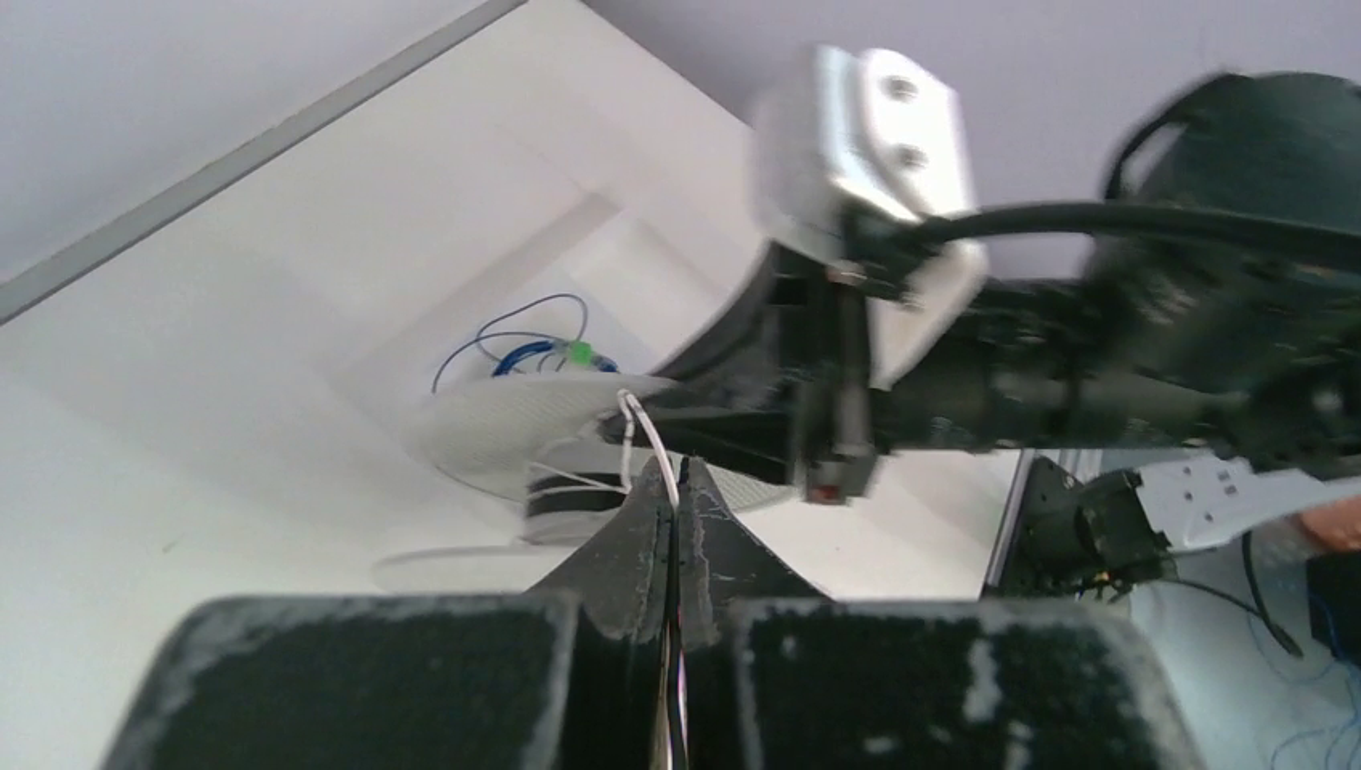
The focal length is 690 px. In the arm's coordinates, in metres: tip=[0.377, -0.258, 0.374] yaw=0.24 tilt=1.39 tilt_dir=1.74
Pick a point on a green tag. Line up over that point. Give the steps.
Green tag: at (578, 348)
Spot straight below the gripper: (491, 665)
Error right in the image: about 0.039 m
Error up in the image: about 0.242 m
Image right, in the arm's axes = (cos(yaw), sin(yaw)) = (cos(0.24), sin(0.24)) = (0.971, 0.238)
Image up, in the arm's axes = (-sin(yaw), cos(yaw)) = (-0.238, 0.971)
Move = error right * image right + error up * image up = 0.039 * (0.971, 0.238) + 0.242 * (-0.238, 0.971) = (-0.020, 0.244) m
Goal = tip + move = (0.377, -0.258) + (-0.020, 0.244) = (0.357, -0.014) m
Distance to move = sqrt((-0.020)^2 + 0.244^2) = 0.245 m
Lined up before moving (within 0.02 m)? 0.245 >= 0.02, so no
